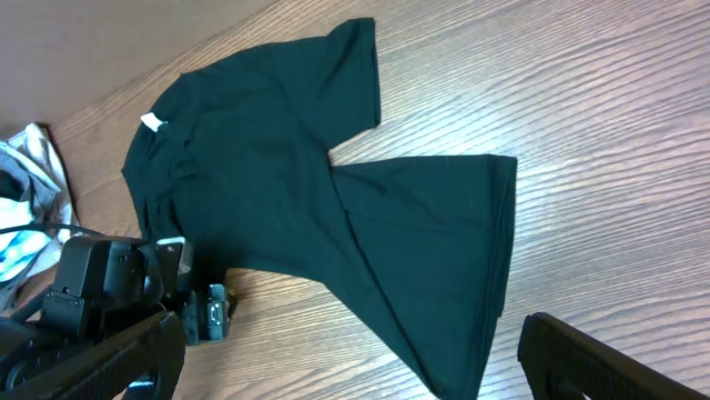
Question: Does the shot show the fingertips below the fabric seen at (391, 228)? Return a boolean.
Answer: true

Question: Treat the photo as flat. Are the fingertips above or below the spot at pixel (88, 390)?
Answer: above

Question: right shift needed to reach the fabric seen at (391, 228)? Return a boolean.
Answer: true

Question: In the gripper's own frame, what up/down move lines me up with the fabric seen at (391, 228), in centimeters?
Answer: 15.5 centimeters down

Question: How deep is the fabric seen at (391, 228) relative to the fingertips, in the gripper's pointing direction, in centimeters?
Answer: 33.2 centimeters

